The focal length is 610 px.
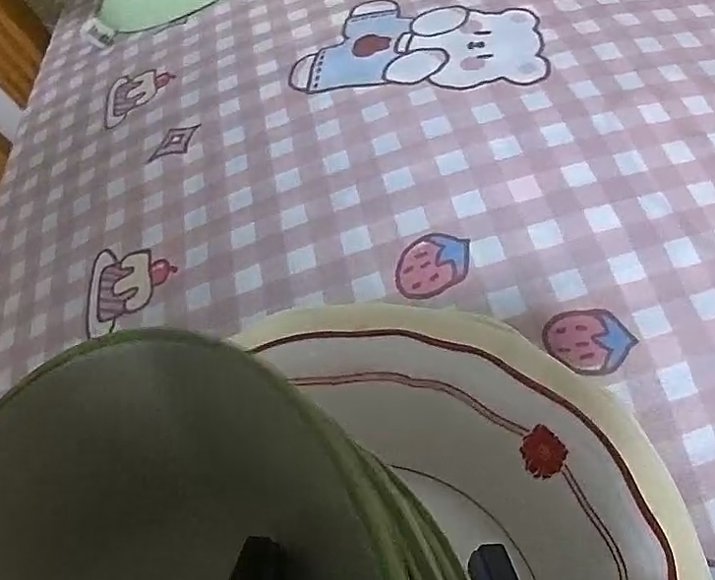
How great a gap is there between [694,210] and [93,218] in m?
0.292

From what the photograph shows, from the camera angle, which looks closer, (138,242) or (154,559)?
(154,559)

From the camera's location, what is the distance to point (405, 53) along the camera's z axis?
1.001 feet

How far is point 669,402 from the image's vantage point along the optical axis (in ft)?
0.597

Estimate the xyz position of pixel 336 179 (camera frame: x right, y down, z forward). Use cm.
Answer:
(-0.9, -5.0, 27.0)

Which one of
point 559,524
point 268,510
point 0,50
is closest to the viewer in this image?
point 268,510

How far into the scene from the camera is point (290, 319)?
188 mm

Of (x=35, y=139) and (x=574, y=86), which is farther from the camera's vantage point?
(x=35, y=139)

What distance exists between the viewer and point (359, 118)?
0.942ft

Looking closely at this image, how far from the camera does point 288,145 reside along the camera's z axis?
0.291m

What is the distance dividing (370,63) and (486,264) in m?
0.143

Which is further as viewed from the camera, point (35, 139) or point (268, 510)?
point (35, 139)

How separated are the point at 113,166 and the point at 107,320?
0.351 feet

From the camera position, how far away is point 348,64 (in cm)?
31.1

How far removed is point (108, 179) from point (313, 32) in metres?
0.144

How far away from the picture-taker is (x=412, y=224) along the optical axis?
0.246 meters

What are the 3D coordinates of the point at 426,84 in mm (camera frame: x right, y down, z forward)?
(33, -103, 288)

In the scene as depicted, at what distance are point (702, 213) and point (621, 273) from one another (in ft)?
0.156

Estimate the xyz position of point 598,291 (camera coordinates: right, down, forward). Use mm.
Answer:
(87, -2, 209)

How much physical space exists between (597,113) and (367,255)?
0.123 m

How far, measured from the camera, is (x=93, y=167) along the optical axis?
335 mm

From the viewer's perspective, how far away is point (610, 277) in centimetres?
21.1

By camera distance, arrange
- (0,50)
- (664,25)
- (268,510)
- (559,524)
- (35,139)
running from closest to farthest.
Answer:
(268,510) < (559,524) < (664,25) < (35,139) < (0,50)
